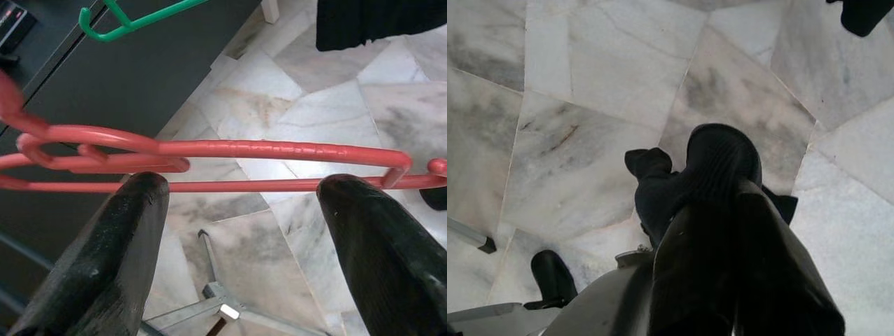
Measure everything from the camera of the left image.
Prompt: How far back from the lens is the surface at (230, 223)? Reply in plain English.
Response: Estimated at 86.0 centimetres.

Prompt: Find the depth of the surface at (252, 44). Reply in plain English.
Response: Estimated at 102.9 centimetres.

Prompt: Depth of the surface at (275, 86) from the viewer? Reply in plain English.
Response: About 94.6 centimetres from the camera.

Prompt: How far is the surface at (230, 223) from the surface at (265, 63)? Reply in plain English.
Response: About 56.0 centimetres, straight-line.

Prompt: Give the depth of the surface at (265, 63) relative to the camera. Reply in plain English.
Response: Maybe 98.5 centimetres.

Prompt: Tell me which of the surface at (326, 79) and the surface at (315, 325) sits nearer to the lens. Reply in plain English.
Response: That would be the surface at (315, 325).

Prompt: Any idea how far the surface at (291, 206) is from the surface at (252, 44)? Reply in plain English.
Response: Roughly 61.0 centimetres.

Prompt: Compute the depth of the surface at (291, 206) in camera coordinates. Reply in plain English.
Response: The camera is 81.4 centimetres from the surface at (291, 206).

